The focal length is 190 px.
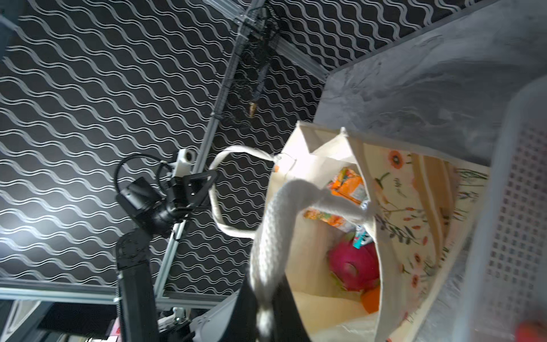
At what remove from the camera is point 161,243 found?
69.6 cm

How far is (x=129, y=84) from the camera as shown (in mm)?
611

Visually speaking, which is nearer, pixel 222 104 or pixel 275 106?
pixel 222 104

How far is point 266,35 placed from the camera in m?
0.669

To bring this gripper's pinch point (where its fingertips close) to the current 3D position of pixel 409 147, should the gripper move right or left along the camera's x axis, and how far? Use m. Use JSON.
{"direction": "right", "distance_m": 0.188}

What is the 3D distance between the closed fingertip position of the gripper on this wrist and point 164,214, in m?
0.380

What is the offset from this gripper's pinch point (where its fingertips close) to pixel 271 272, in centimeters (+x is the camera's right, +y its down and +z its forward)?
(0.4, -1.4, -2.3)

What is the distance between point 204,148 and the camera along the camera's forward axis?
712 mm

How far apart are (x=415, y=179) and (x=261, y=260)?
0.792 feet

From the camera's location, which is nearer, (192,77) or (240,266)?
(192,77)

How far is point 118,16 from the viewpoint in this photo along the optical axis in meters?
0.586

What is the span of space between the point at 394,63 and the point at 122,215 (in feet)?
3.139

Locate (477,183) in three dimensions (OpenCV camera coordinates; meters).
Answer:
(0.315, 0.023, 0.281)

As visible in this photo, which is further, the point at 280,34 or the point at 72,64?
the point at 280,34

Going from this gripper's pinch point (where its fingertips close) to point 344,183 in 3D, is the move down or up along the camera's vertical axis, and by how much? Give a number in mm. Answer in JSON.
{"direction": "up", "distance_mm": 26}

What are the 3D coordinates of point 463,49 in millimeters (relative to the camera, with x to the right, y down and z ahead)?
(423, -232, 405)

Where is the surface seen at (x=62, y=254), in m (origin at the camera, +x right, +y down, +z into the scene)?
(-0.620, 0.255, 0.586)

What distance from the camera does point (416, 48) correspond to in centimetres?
50.0

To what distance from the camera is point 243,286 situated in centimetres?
7.8

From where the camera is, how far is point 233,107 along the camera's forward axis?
2.473ft

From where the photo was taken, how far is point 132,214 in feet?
1.348

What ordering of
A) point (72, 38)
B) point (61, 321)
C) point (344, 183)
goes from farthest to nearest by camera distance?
point (61, 321)
point (72, 38)
point (344, 183)

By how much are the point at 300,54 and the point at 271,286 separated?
0.915 metres

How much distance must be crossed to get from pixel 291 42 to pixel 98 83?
695 millimetres

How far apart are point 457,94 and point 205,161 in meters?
0.708

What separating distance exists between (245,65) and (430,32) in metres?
0.570

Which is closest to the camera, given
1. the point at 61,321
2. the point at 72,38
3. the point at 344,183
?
the point at 344,183
